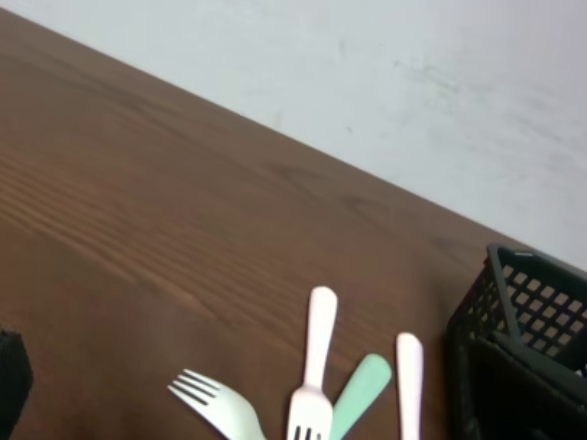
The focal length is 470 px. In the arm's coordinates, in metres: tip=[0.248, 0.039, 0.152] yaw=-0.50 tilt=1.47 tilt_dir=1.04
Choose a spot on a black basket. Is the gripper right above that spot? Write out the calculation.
Black basket: at (531, 301)
Spot straight below the gripper: below the picture
Error right in the picture ≈ 0.287 m
Error up in the picture ≈ 0.210 m
Picture right, in the arm's axes = (cos(yaw), sin(yaw)) = (cos(-0.50), sin(-0.50)) = (0.878, -0.479)
Picture up, in the arm's axes = (-sin(yaw), cos(yaw)) = (0.479, 0.878)
Move = error right × picture right + error up × picture up = 0.287 × (0.878, -0.479) + 0.210 × (0.479, 0.878) = (0.353, 0.047) m
New position = tip + move = (0.248, 0.039) + (0.353, 0.047) = (0.601, 0.086) m
Length of the move = √(0.353² + 0.047²) = 0.356 m
Lined up (within 0.02 m)? 0.356 ≥ 0.02, so no
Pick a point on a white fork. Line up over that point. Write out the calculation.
White fork: at (313, 408)
Spot straight below the gripper: below the picture
Error right in the picture ≈ 0.113 m
Error up in the picture ≈ 0.117 m
Picture right, in the arm's axes = (cos(yaw), sin(yaw)) = (cos(-0.50), sin(-0.50)) = (0.878, -0.479)
Picture up, in the arm's axes = (-sin(yaw), cos(yaw)) = (0.479, 0.878)
Move = error right × picture right + error up × picture up = 0.113 × (0.878, -0.479) + 0.117 × (0.479, 0.878) = (0.155, 0.049) m
New position = tip + move = (0.248, 0.039) + (0.155, 0.049) = (0.403, 0.088) m
Length of the move = √(0.155² + 0.049²) = 0.163 m
Lined up before the move (within 0.02 m)? 0.163 ≥ 0.02, so no
